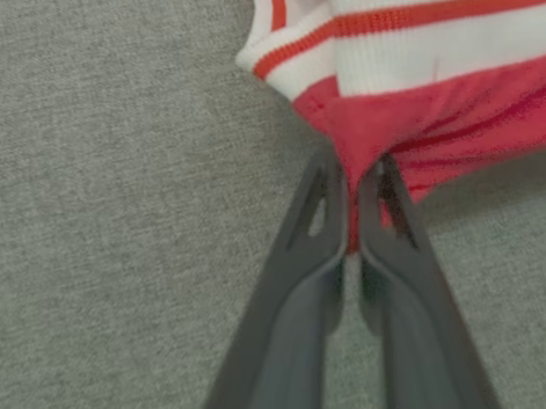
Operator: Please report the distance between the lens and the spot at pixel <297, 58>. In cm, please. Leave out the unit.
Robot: 11.0
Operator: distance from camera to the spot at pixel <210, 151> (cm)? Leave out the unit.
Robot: 15.8
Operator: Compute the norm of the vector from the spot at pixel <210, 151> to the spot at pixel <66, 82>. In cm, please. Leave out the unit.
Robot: 4.5
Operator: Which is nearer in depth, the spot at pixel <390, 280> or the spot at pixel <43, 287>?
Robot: spot at pixel <390, 280>
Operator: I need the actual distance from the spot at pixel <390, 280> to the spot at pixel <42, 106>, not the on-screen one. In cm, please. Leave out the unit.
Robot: 12.0
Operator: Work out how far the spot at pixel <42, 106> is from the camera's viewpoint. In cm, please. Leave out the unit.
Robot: 16.1
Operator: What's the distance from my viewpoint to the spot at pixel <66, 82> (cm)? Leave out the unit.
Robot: 16.3
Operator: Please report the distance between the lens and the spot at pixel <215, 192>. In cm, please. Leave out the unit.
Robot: 15.5
